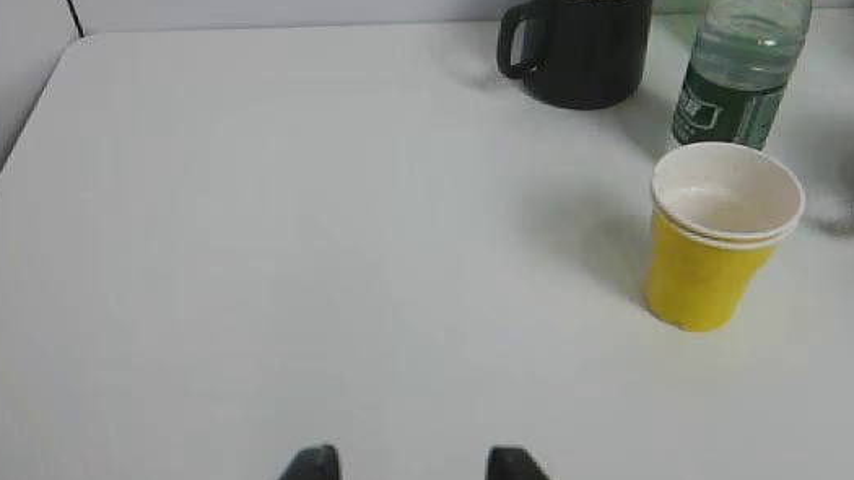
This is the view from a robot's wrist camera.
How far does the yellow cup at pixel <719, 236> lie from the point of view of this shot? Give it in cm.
about 38.3 centimetres

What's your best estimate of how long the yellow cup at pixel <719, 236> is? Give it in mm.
about 98 millimetres

